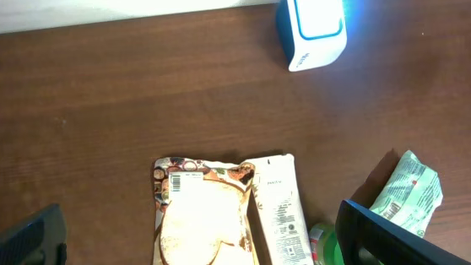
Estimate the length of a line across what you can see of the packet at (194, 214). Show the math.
Actual size ≈ 12.8 cm
Endpoints: (156, 214), (246, 214)
Size in the image = 246 - 156 = 90 px
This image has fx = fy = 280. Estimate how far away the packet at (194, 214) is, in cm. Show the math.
Depth = focal length · actual size / size in the image = 280 · 12.8 / 90 = 39.8 cm
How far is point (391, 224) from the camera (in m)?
0.076
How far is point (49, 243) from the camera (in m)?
0.086
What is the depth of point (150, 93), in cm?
44.9
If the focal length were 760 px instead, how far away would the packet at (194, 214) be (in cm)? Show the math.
Depth = focal length · actual size / size in the image = 760 · 12.8 / 90 = 108.1 cm
